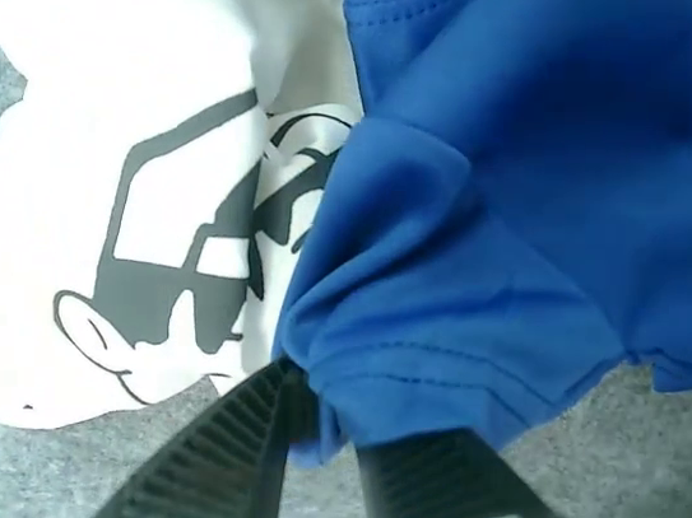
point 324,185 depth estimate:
4.9 in.
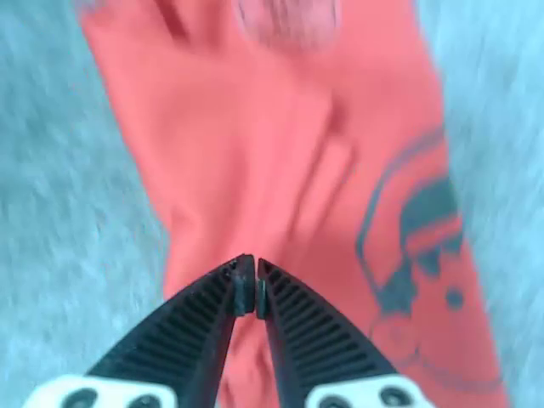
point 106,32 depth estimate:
5.7 in.
